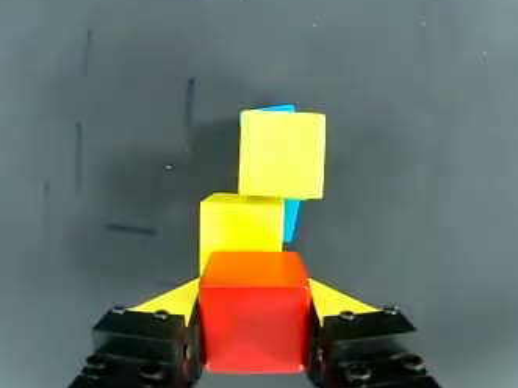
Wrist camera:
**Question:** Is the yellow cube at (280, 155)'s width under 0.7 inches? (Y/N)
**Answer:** N.

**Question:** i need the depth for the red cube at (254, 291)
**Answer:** About 3.4 inches.

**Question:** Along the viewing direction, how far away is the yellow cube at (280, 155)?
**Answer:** About 4.5 inches.

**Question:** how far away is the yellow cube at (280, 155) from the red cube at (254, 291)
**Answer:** About 1.9 inches.

